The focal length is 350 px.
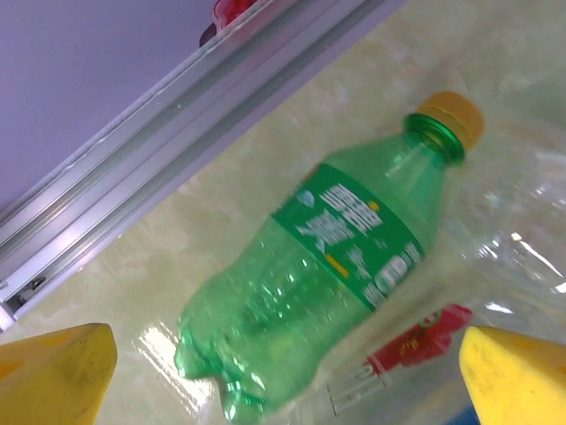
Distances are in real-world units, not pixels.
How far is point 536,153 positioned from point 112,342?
21.9cm

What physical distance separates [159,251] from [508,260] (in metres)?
0.187

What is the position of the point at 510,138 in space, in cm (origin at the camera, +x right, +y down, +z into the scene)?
(12.5, -4.0, 18.9)

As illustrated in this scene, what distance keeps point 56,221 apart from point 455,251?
0.235m

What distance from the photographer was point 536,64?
0.627 ft

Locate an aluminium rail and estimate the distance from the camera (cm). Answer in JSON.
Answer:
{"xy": [177, 142], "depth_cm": 20.7}

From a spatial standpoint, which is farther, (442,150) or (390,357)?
(390,357)

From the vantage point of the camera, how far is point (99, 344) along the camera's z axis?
8.2 centimetres

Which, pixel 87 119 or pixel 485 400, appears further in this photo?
pixel 87 119

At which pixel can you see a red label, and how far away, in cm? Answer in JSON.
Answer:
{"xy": [416, 341], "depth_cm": 17.0}

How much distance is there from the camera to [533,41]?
7.54 inches

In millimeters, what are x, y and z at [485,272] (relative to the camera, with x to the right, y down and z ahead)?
(109, 32, 186)

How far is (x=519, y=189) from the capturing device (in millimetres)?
188

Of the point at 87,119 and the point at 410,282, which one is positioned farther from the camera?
the point at 87,119

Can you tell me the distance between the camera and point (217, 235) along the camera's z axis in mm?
184

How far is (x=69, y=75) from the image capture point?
178mm

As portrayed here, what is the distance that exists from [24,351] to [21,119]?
0.157m

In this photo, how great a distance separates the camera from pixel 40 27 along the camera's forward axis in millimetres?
145

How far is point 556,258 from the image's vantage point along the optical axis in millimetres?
187
